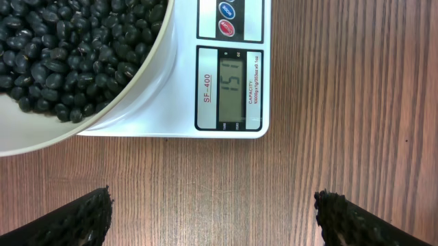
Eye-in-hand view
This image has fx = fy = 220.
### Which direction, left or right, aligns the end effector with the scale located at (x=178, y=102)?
left

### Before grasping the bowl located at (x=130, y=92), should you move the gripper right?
No

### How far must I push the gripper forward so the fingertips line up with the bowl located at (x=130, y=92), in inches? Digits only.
1.0

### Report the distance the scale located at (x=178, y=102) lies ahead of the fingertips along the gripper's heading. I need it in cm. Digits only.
9.3

